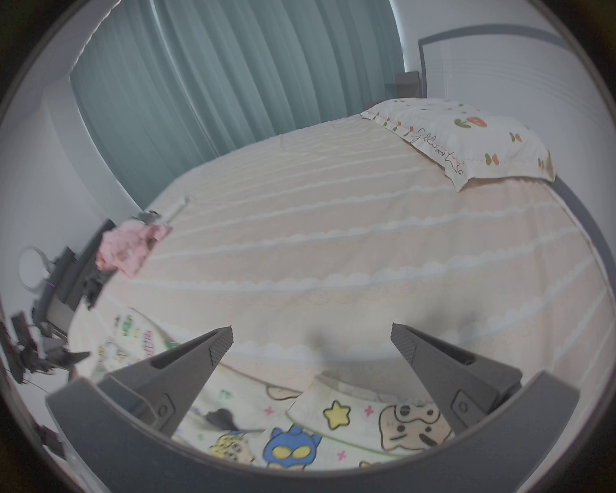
the point at [215, 352] distance from viewpoint (cm):
6.8
the point at [381, 265] distance from viewpoint (cm):
18.2
the point at [340, 395] distance from viewpoint (cm):
11.1
